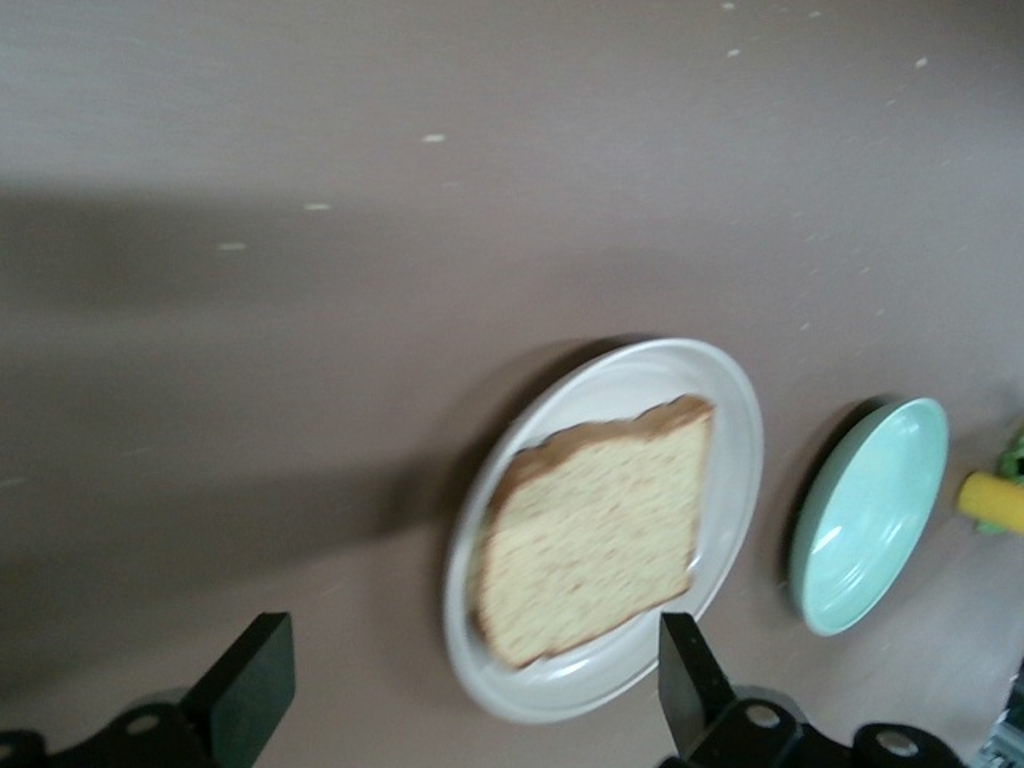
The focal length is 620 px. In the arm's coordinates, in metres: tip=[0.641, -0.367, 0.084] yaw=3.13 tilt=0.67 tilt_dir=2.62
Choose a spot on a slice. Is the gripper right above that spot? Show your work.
Slice: pixel (600, 530)
Where the gripper would land: (348, 479)
Error right in the image ≈ 0.111 m
Error up in the image ≈ -0.058 m
Image right, in the arm's axes = (cos(yaw), sin(yaw)) = (cos(3.13), sin(3.13)) = (-1.000, 0.012)
Image up, in the arm's axes = (-sin(yaw), cos(yaw)) = (-0.012, -1.000)
Move = error right × image right + error up × image up = 0.111 × (-1.000, 0.012) + (-0.058) × (-0.012, -1.000) = (-0.110, 0.059) m
New position = tip + move = (0.641, -0.367) + (-0.110, 0.059) = (0.531, -0.308) m
Length of the move = √((-0.110)² + 0.059²) = 0.125 m
Lined up (within 0.02 m)? 0.125 ≥ 0.02, so no
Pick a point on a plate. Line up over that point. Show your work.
Plate: pixel (727, 480)
Where the gripper would land: (348, 479)
Error right in the image ≈ 0.210 m
Error up in the image ≈ -0.066 m
Image right, in the arm's axes = (cos(yaw), sin(yaw)) = (cos(3.13), sin(3.13)) = (-1.000, 0.012)
Image up, in the arm's axes = (-sin(yaw), cos(yaw)) = (-0.012, -1.000)
Move = error right × image right + error up × image up = 0.210 × (-1.000, 0.012) + (-0.066) × (-0.012, -1.000) = (-0.209, 0.069) m
New position = tip + move = (0.641, -0.367) + (-0.209, 0.069) = (0.432, -0.298) m
Length of the move = √((-0.209)² + 0.069²) = 0.220 m
Already lined up (within 0.02 m)? 0.220 ≥ 0.02, so no
